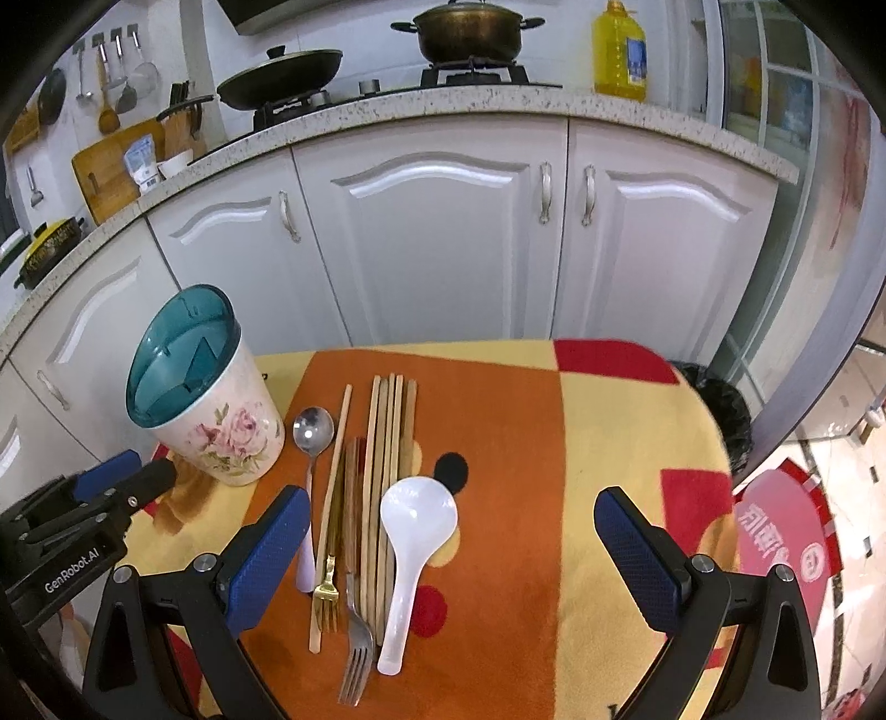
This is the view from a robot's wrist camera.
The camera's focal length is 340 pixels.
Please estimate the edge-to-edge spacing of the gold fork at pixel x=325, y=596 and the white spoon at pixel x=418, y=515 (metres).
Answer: 0.035 m
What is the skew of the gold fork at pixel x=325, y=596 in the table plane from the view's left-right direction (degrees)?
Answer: 88°
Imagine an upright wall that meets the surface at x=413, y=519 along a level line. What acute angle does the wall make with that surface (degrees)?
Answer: 69°
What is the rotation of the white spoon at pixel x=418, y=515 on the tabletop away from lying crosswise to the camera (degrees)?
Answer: 88°
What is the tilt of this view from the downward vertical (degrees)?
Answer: 46°
